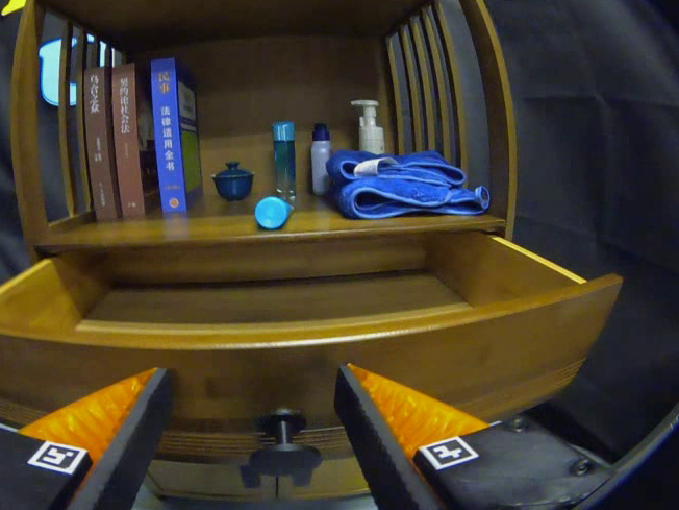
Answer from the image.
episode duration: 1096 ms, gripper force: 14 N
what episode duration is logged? 1096 ms
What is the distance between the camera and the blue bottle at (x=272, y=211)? 32.1 cm
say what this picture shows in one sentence A gripper with orange pads is in front of a wooden cabinet with a pulled-out drawer and a shelf of books, bottles, a small lidded pot and blue towels.
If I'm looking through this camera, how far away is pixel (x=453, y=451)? 7.5 cm
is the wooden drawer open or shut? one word Open
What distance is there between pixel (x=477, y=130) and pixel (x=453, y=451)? 91.2 cm
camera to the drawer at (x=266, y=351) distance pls 14.5 cm
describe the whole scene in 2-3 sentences A wooden shelf unit with slatted sides holds three upright books on the left, a dark blue lidded bowl and some bottles in the middle, and blue cloth on the right. Below it an empty-looking drawer is pulled out, with two orange-padded gripper fingers in front. Dark fabric hangs behind the unit.
